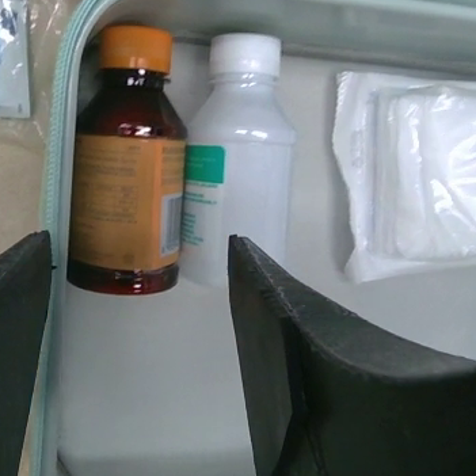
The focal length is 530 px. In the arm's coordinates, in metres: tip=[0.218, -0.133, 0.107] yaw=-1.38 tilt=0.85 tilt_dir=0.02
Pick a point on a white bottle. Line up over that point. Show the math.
White bottle: at (242, 134)
Going straight down, the gripper lands at: (120, 227)
Offset right in the picture ≈ 0.045 m
Offset up in the picture ≈ 0.034 m
Picture right, in the arm's axes = (cos(yaw), sin(yaw)) = (cos(-1.38), sin(-1.38)) = (0.190, -0.982)
Picture up, in the arm's axes = (-sin(yaw), cos(yaw)) = (0.982, 0.190)
Move = offset right × picture right + offset up × picture up = 0.045 × (0.190, -0.982) + 0.034 × (0.982, 0.190) = (0.042, -0.038) m
Goal = tip + move = (0.218, -0.133) + (0.042, -0.038) = (0.260, -0.171) m
Distance to move = √(0.042² + (-0.038)²) = 0.057 m
Lined up to begin with (within 0.02 m)? 0.057 ≥ 0.02, so no
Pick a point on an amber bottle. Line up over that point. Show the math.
Amber bottle: at (129, 143)
Going straight down, the gripper lands at: (120, 227)
Offset right in the picture ≈ 0.003 m
Offset up in the picture ≈ 0.030 m
Picture right, in the arm's axes = (cos(yaw), sin(yaw)) = (cos(-1.38), sin(-1.38)) = (0.190, -0.982)
Picture up, in the arm's axes = (-sin(yaw), cos(yaw)) = (0.982, 0.190)
Move = offset right × picture right + offset up × picture up = 0.003 × (0.190, -0.982) + 0.030 × (0.982, 0.190) = (0.030, 0.003) m
Goal = tip + move = (0.218, -0.133) + (0.030, 0.003) = (0.248, -0.130) m
Distance to move = √(0.030² + 0.003²) = 0.030 m
Lined up to begin with (within 0.02 m)? 0.030 ≥ 0.02, so no
